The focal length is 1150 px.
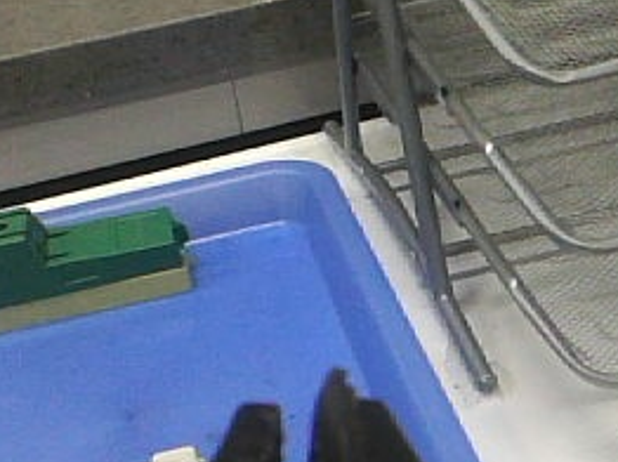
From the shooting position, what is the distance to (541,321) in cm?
44.9

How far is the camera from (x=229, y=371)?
54.3 cm

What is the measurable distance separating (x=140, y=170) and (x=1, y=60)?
0.370 ft

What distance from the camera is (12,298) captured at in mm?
591

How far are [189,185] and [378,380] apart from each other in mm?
192

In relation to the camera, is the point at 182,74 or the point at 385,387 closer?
the point at 385,387

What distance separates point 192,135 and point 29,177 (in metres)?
0.105

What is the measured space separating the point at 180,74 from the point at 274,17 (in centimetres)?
6.8

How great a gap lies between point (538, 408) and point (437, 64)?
153 mm

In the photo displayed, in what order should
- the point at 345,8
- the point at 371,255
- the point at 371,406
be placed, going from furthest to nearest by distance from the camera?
the point at 345,8, the point at 371,255, the point at 371,406

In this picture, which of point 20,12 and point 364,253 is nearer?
point 364,253

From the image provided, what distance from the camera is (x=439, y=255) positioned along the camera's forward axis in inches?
21.38

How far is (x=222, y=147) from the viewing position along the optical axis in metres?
0.746

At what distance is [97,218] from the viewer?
630 millimetres

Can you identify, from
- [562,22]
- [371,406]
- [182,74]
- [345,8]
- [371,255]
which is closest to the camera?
[371,406]

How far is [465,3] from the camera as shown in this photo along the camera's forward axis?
1.409 ft

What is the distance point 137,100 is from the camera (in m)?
0.714

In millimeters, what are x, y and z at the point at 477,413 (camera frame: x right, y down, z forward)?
(73, 79, 499)

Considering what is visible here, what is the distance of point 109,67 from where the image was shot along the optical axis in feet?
2.291

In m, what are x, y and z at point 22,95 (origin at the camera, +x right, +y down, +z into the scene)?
(-0.171, -0.081, 0.693)

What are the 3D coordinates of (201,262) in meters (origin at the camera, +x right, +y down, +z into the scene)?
(-0.058, 0.017, 0.628)

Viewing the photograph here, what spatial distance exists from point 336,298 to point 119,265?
114 millimetres
